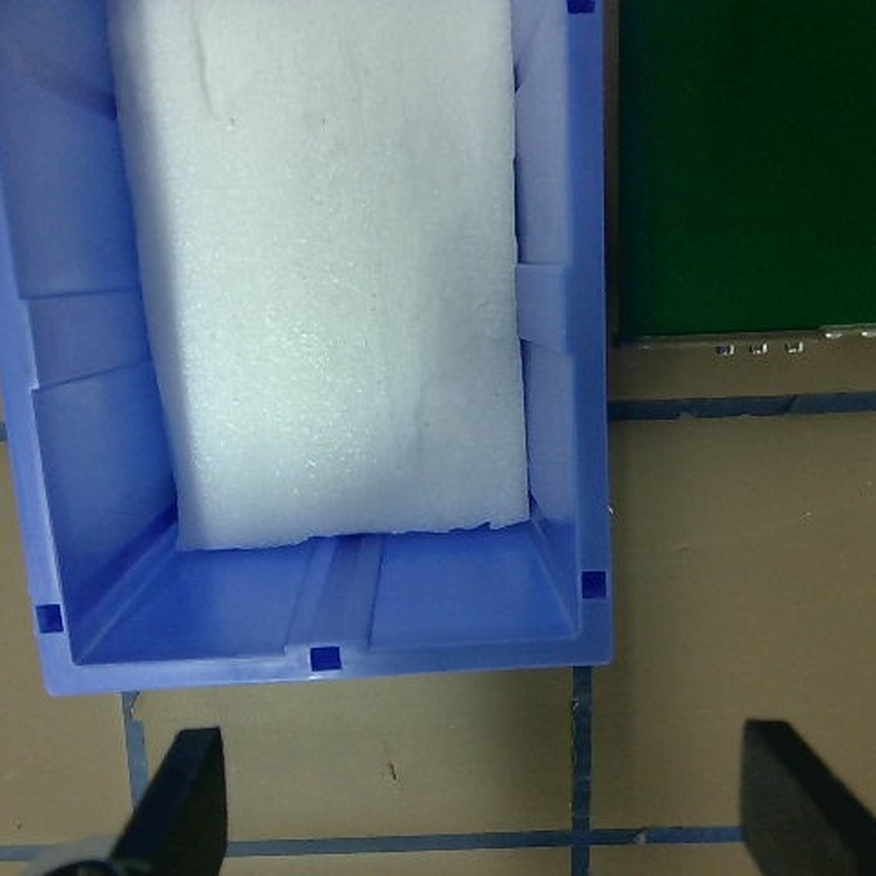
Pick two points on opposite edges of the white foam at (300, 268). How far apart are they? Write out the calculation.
Real span ~ 16.7 cm
Edges: (142, 275), (514, 260)
Span in the image = sqrt((514 - 142)**2 + (275 - 260)**2) = 372 px
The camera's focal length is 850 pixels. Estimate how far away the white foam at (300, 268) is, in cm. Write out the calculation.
Depth = focal length * real span / span in the image = 850 * 16.7 / 372 = 38.2 cm
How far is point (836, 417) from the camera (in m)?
0.425
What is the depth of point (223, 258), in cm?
38.0
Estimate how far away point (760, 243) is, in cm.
34.3
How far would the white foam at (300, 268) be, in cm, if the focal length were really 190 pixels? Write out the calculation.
Depth = focal length * real span / span in the image = 190 * 16.7 / 372 = 8.5 cm
